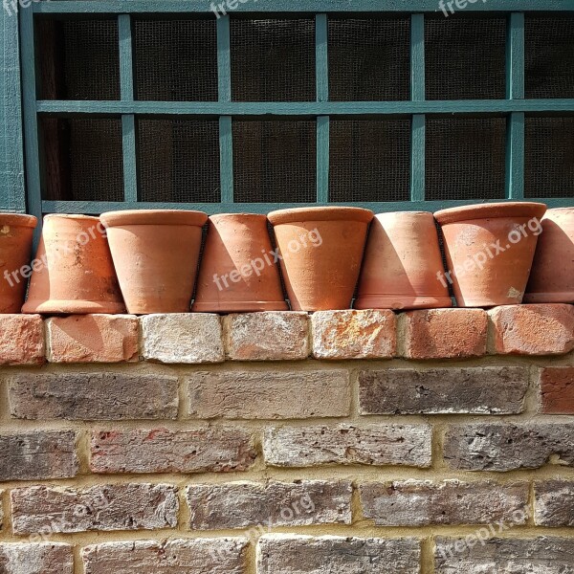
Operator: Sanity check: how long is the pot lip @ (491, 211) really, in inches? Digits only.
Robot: 5.6
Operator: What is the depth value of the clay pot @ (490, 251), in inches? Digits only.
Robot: 42.0
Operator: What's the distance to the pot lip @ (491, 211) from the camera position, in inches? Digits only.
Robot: 41.8
